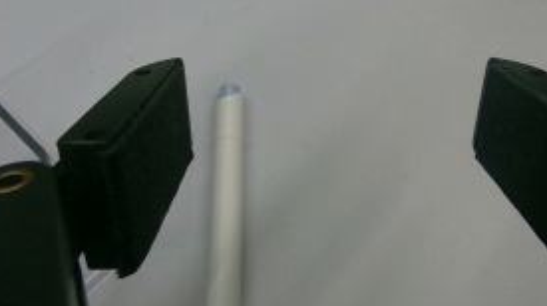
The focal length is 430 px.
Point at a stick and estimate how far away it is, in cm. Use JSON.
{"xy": [225, 203], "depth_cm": 18.8}
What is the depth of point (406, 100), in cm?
22.6
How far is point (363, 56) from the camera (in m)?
0.237
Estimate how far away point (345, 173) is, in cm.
20.3
